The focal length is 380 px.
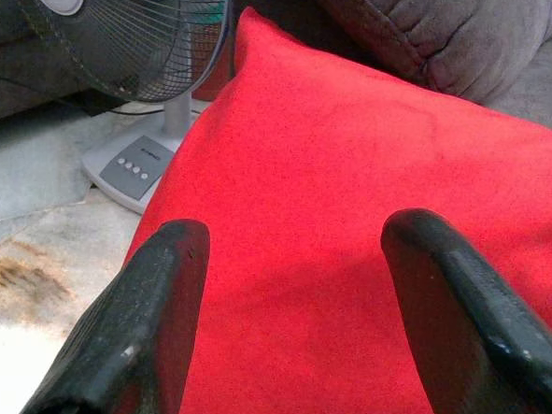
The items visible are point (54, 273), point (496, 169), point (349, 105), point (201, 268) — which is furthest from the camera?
point (54, 273)

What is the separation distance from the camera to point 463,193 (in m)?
0.193

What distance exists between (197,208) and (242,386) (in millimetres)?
114

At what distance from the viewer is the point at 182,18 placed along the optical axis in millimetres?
414

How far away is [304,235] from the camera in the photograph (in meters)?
0.214

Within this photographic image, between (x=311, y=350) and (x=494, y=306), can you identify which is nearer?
(x=494, y=306)

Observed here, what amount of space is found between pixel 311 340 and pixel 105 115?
774mm

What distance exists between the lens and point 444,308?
7.0cm

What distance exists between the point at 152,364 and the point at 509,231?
0.599ft

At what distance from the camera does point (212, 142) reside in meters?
0.260

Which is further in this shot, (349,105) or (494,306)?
(349,105)

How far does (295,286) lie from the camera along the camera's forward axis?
211mm

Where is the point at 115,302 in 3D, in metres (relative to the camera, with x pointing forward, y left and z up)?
(0.062, 0.027, -0.016)

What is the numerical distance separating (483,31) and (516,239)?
0.141 metres

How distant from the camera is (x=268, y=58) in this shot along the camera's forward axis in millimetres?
255

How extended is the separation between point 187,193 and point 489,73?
223mm

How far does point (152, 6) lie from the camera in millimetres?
412

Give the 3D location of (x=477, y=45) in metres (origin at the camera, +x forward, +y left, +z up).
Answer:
(0.243, -0.130, 0.104)

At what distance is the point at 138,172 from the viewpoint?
2.144 ft

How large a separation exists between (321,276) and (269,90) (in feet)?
0.403

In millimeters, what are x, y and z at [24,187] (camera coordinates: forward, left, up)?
(662, 449, 35)

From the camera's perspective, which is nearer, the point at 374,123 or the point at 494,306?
the point at 494,306

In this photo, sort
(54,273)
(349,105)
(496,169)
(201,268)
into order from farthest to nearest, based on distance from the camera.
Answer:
(54,273), (349,105), (496,169), (201,268)
